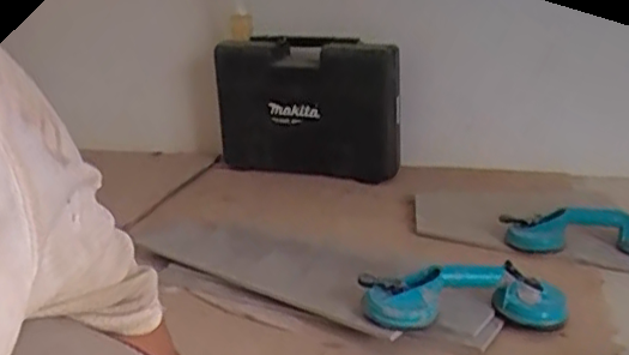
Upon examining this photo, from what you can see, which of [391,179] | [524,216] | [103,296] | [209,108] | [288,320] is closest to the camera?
[103,296]

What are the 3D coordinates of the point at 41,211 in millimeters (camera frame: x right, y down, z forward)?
(-91, 11, 240)

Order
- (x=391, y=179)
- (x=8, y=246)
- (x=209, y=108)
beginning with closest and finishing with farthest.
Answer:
(x=8, y=246) → (x=391, y=179) → (x=209, y=108)

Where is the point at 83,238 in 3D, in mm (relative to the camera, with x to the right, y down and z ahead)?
(-90, 24, 281)

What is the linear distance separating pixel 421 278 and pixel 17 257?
900mm

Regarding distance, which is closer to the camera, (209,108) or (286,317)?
(286,317)

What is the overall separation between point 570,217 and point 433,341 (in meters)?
0.49

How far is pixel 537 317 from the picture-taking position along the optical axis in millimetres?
1059

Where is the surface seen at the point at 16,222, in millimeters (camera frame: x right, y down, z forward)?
(-95, 14, 232)

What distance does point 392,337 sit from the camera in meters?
1.06

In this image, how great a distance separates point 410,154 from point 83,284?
1567mm

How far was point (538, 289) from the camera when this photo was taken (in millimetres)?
1088

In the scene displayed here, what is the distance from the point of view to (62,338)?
0.855 feet

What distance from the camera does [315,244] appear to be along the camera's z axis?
1573 millimetres

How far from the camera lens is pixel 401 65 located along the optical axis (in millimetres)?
1805

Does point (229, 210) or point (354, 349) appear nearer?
point (354, 349)

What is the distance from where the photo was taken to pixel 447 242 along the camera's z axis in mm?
1451

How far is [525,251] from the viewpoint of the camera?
53.01 inches

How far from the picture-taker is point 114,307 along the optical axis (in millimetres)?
290

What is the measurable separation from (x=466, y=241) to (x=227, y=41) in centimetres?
88.4

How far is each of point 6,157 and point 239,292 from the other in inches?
41.02

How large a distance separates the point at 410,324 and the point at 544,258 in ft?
1.16

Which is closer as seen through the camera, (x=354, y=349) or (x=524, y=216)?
(x=354, y=349)
